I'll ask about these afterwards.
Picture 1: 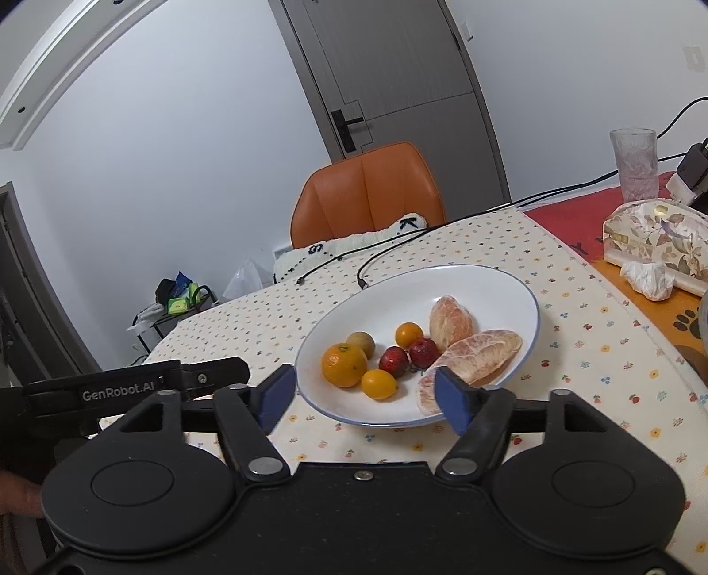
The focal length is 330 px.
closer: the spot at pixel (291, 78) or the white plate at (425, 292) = white plate at (425, 292)
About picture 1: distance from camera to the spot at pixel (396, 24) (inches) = 50
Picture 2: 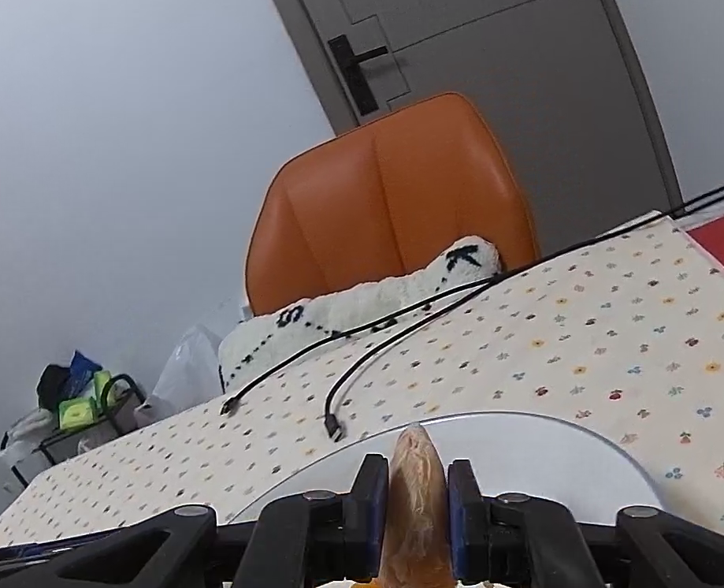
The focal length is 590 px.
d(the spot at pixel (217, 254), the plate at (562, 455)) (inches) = 65
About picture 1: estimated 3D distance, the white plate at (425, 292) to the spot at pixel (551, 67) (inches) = 40
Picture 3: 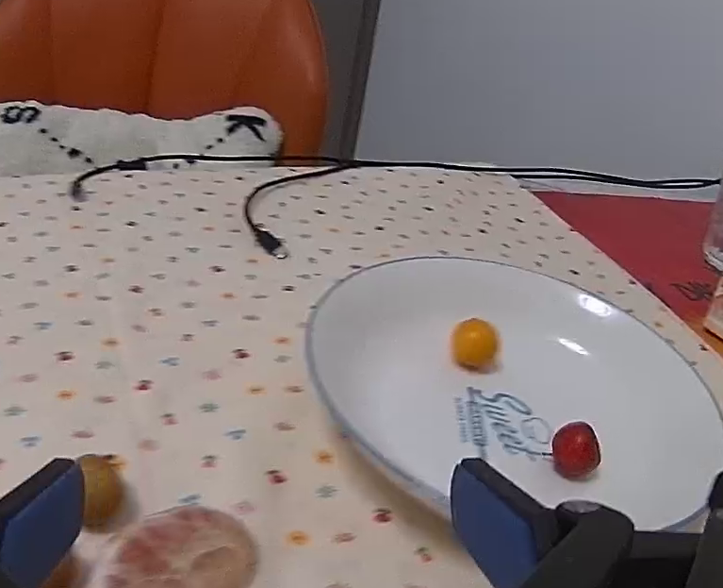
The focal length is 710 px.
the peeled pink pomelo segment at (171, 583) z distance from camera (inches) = 8
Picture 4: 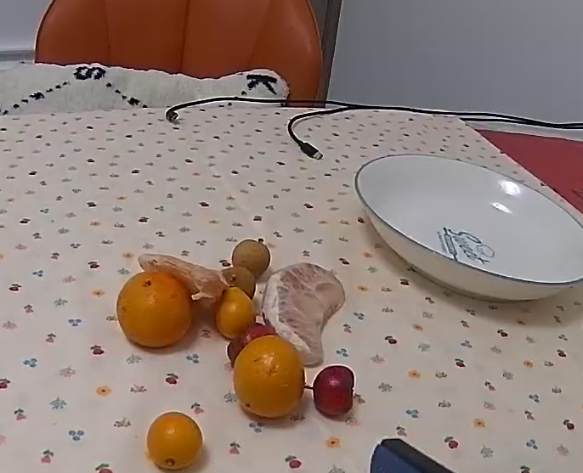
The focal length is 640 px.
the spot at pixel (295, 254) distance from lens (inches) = 18
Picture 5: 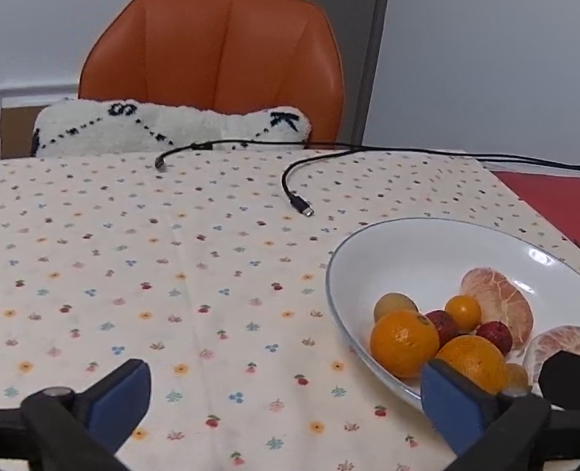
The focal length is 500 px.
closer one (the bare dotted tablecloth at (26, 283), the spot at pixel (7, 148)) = bare dotted tablecloth at (26, 283)
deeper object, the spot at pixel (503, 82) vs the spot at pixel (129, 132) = spot at pixel (503, 82)
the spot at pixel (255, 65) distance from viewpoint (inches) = 33
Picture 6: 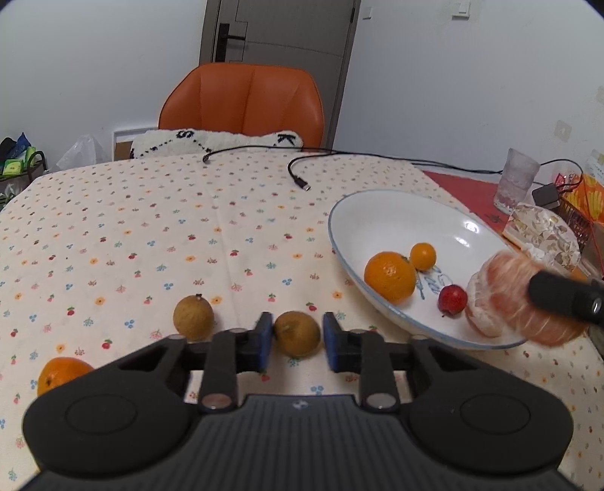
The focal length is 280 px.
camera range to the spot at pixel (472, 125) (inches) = 31
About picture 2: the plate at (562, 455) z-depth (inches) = 8
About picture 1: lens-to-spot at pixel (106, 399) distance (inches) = 4
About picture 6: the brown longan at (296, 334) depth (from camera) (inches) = 6
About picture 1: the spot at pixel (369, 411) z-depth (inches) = 9
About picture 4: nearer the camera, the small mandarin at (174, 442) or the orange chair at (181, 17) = small mandarin
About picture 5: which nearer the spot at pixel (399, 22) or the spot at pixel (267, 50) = spot at pixel (267, 50)
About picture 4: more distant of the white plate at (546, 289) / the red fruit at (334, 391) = white plate
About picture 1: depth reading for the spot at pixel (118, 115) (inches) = 56
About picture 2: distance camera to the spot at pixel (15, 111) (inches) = 65
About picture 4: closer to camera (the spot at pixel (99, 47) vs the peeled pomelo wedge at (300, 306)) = peeled pomelo wedge at (300, 306)
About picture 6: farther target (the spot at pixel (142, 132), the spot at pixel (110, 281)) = spot at pixel (142, 132)
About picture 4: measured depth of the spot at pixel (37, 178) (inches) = 19
